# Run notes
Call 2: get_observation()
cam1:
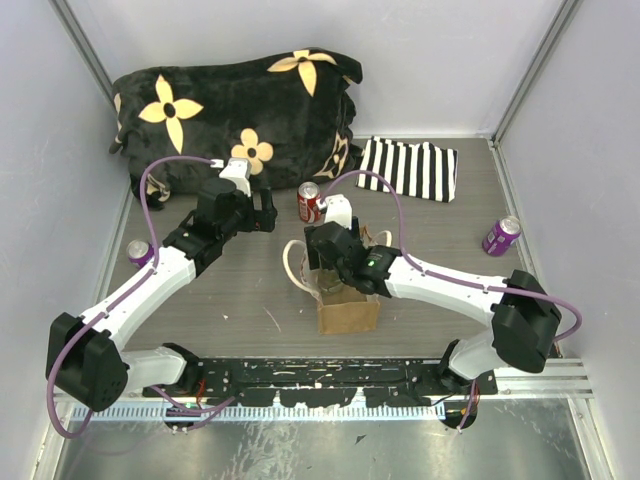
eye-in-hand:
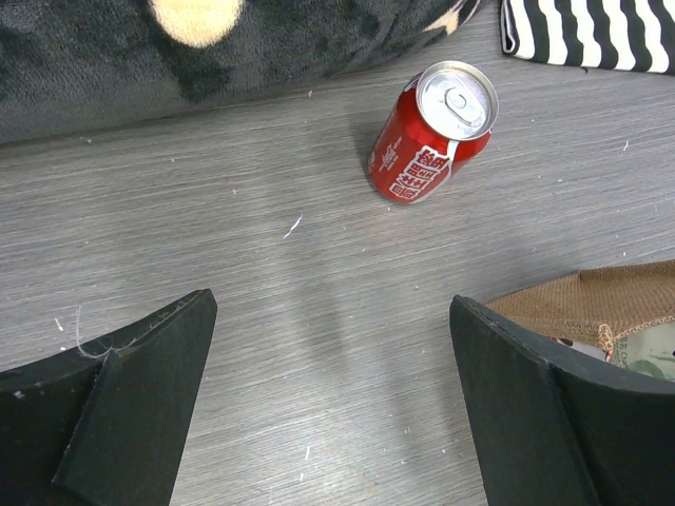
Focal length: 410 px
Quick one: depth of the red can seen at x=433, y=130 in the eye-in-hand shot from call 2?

Around 0.248m.

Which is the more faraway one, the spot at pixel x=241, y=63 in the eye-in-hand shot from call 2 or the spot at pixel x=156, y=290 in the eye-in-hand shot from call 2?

The spot at pixel x=156, y=290 in the eye-in-hand shot from call 2 is deeper.

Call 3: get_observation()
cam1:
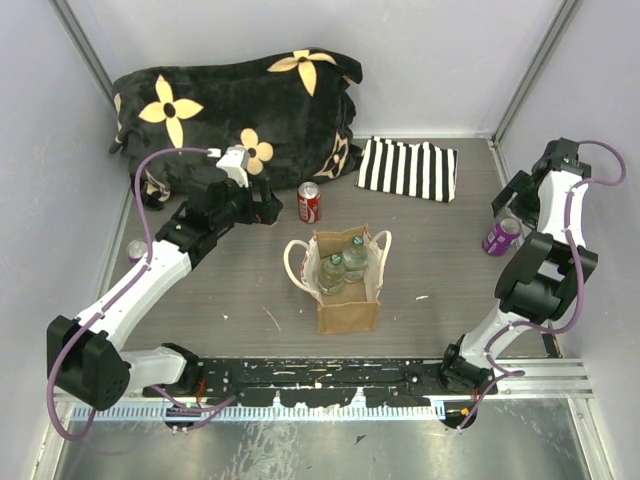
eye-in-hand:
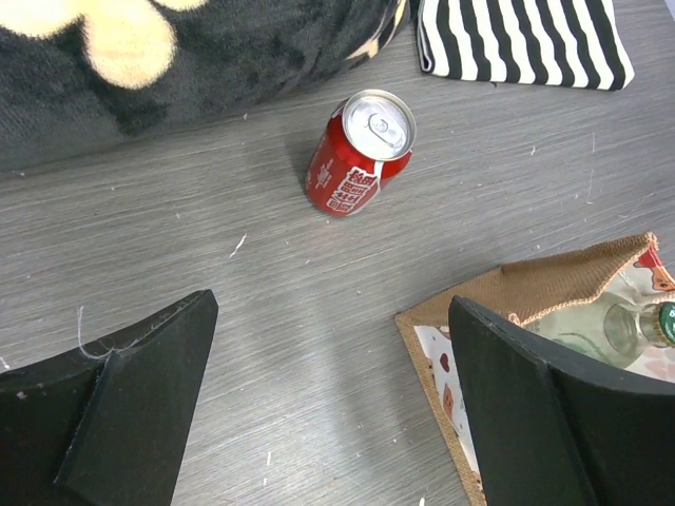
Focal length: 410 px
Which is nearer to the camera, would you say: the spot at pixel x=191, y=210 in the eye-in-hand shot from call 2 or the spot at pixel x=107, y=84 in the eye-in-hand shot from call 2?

The spot at pixel x=107, y=84 in the eye-in-hand shot from call 2 is closer.

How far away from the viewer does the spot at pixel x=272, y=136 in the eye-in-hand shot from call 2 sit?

Depth: 0.351m.

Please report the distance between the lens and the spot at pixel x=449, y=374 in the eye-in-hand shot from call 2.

I'd estimate 0.336m.

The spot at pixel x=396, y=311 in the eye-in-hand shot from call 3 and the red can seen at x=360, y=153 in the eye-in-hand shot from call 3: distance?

Straight line: 0.162m.

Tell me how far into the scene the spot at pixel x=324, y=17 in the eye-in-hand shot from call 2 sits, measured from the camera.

It's roughly 0.232m from the lens.

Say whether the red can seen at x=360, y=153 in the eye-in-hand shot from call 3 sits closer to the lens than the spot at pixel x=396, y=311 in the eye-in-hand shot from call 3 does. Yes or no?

yes

